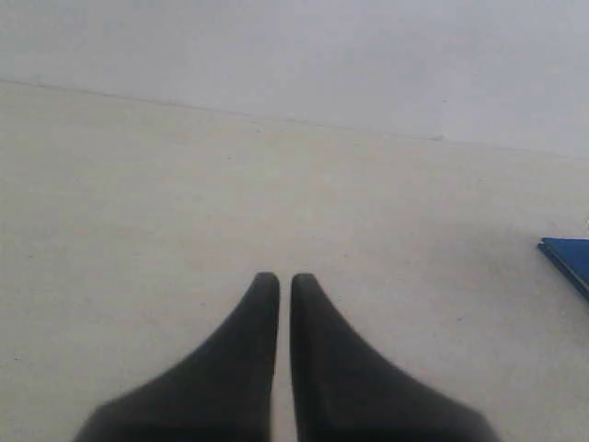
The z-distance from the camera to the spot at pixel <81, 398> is 276 mm.
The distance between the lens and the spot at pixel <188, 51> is 614 mm.
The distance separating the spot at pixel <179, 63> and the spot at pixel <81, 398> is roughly 465 mm.
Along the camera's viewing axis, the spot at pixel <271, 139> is 619 mm out.
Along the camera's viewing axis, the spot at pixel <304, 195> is 510 mm out.
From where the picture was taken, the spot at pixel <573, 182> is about 656 mm away.
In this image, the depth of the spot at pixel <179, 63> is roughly 625 mm.
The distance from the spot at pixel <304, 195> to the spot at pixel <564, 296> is 274 mm.
